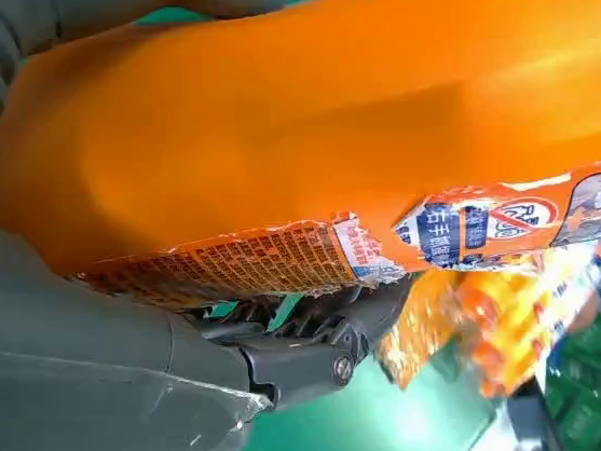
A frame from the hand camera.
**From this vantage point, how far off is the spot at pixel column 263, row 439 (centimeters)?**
39.4 centimeters.

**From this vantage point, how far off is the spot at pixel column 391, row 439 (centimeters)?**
55.4 centimeters.

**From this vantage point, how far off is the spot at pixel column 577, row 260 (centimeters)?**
56.7 centimeters.

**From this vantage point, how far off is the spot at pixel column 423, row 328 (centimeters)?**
49.3 centimeters.

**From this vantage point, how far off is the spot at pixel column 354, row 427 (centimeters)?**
48.8 centimeters.

